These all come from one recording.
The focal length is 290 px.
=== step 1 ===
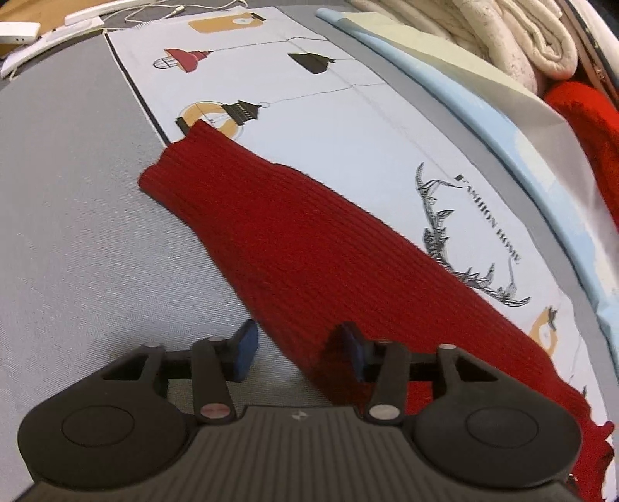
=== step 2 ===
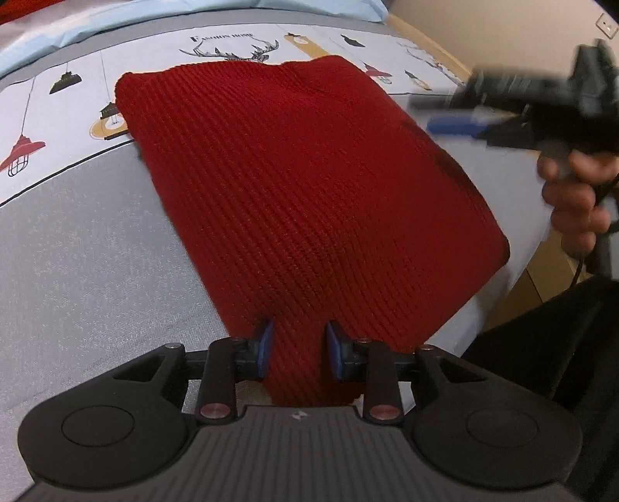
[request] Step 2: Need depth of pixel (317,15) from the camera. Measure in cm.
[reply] About 61.2cm.
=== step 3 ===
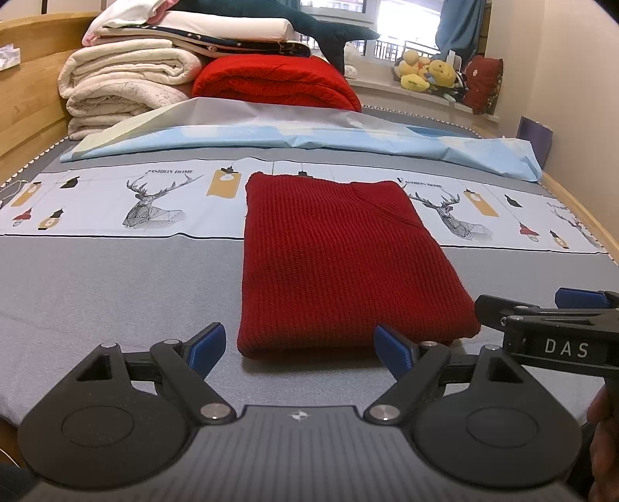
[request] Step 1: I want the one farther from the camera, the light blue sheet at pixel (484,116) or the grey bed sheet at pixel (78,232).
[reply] The light blue sheet.
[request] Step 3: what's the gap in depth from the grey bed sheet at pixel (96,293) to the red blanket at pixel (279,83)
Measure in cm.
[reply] About 47.1cm.
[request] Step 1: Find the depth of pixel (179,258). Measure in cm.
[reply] About 16.8cm.
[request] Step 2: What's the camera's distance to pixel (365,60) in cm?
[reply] About 50.9cm.
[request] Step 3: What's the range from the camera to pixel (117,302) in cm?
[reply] About 32.2cm.
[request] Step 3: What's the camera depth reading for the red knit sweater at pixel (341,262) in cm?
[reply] About 29.4cm.
